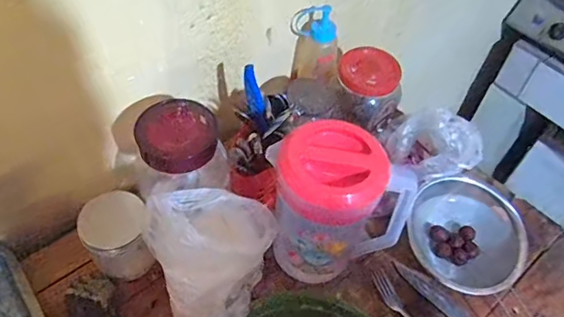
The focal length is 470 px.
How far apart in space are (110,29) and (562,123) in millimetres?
1374

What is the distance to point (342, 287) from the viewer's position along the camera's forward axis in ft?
2.252

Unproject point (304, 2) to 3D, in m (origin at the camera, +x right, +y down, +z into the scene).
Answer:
(0.037, -0.259, 0.785)

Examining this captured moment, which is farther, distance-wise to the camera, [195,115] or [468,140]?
[468,140]

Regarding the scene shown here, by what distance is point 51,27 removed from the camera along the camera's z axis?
0.524 m

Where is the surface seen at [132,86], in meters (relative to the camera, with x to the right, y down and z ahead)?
(-0.205, -0.098, 0.647)

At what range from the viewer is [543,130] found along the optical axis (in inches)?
60.74

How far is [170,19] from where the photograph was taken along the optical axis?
629mm

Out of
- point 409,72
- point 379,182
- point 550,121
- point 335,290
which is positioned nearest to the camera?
point 379,182

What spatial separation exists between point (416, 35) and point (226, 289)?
1.926 m

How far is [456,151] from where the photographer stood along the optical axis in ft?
2.367

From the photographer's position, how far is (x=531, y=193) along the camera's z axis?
1.786 meters

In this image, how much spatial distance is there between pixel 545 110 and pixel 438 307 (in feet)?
3.411

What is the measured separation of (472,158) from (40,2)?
0.616 meters

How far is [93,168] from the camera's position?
2.206 feet

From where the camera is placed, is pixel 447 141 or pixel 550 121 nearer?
pixel 447 141

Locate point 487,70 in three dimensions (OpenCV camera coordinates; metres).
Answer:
(0.690, -0.296, 1.586)

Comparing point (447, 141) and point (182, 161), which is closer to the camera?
point (182, 161)

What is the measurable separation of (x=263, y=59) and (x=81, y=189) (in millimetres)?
358

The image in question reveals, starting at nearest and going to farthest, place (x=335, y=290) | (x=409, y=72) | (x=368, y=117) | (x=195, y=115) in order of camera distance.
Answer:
(x=195, y=115), (x=335, y=290), (x=368, y=117), (x=409, y=72)

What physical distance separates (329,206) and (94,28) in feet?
1.140

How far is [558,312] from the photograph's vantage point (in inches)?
27.10

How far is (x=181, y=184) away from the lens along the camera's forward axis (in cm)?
72.6
